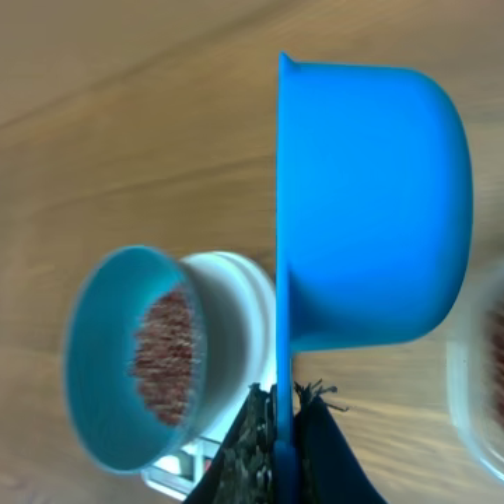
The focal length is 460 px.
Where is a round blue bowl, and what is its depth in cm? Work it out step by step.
Location: (128, 440)
Endpoints: (135, 247), (135, 471)
Apparent span = 471 - 247 = 224 px
True span ≈ 16.9 cm
Distance from the camera = focal length · true span / apparent span = 460 · 16.9 / 224 = 34.7 cm
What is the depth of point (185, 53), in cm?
53.2
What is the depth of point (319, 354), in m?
0.364
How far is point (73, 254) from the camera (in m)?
0.594
